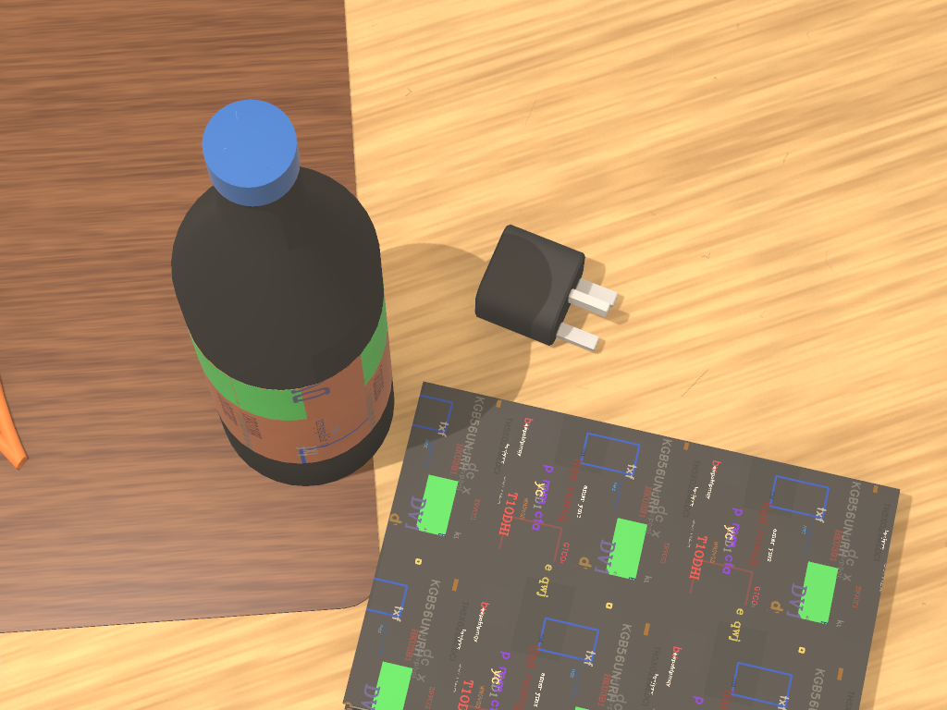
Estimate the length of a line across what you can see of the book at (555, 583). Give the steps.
Physical size ≈ 20.9 cm
Opposite edges: (382, 544), (869, 655)
Size in the image = sqrt((869 - 382)^2 + (655 - 544)^2) = 499 px
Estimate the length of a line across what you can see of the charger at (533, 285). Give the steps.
Physical size ≈ 5.5 cm
Opposite edges: (487, 267), (605, 315)
Size in the image = sqrt((605 - 487)^2 + (315 - 267)^2) = 127 px
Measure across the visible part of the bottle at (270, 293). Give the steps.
Physical size ≈ 7.4 cm
Opposite edges: (179, 303), (383, 281)
Size in the image = sqrt((383 - 179)^2 + (303 - 281)^2) = 205 px
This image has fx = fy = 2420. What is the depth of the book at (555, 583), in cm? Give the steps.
Distance from the camera = focal length * physical size / size in the image = 2420 * 20.9 / 499 = 101.4 cm
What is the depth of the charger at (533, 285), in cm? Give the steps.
Distance from the camera = focal length * physical size / size in the image = 2420 * 5.5 / 127 = 104.8 cm
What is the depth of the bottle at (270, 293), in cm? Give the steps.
Distance from the camera = focal length * physical size / size in the image = 2420 * 7.4 / 205 = 87.4 cm
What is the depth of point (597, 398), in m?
1.059
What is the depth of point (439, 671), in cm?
100.6
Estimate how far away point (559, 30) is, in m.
1.109
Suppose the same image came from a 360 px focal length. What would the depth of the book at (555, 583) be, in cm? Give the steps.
Distance from the camera = focal length * physical size / size in the image = 360 * 20.9 / 499 = 15.1 cm
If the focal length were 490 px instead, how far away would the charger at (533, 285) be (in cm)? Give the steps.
Distance from the camera = focal length * physical size / size in the image = 490 * 5.5 / 127 = 21.2 cm
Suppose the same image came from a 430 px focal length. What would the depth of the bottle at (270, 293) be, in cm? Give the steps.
Distance from the camera = focal length * physical size / size in the image = 430 * 7.4 / 205 = 15.5 cm
